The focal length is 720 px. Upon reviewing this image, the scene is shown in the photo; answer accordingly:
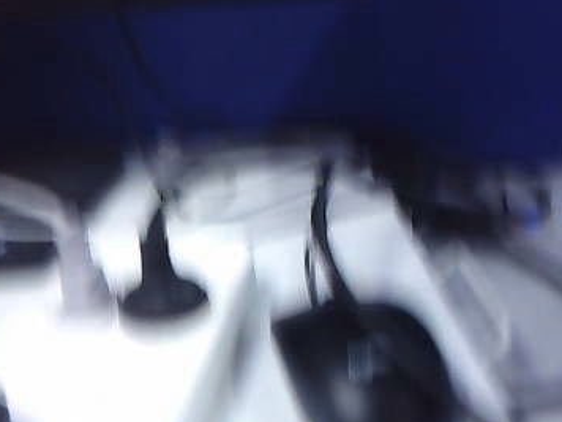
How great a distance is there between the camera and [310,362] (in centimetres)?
27.6

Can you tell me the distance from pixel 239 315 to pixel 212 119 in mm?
328

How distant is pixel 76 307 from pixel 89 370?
0.136 ft

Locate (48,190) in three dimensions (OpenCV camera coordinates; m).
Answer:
(-0.169, -0.015, 0.525)

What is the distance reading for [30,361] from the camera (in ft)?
0.922

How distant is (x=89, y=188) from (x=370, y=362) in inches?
13.11

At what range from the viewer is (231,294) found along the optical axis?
0.326 meters

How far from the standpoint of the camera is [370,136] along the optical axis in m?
0.635

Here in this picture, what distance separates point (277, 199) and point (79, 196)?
0.471 ft

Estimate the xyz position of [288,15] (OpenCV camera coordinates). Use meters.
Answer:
(0.006, -0.166, 0.604)

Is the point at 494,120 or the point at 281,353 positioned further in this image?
the point at 494,120

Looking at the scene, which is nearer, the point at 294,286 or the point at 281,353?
the point at 281,353

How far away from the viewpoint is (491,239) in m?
0.525

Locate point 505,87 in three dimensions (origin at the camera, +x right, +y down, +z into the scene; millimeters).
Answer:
(200, -110, 633)

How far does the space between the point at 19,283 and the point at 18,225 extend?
7.0 centimetres

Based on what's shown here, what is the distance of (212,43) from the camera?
0.609 m

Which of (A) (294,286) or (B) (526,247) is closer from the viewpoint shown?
(A) (294,286)

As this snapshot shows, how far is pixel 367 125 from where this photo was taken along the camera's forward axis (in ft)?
2.112

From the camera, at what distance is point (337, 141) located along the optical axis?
626 mm

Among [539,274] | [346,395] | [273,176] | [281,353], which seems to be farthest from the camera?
[273,176]

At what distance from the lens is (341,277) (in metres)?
0.286

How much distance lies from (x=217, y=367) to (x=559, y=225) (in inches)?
14.36

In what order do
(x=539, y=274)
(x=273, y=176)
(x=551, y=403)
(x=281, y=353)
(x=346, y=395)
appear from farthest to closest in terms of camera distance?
(x=273, y=176), (x=539, y=274), (x=551, y=403), (x=281, y=353), (x=346, y=395)
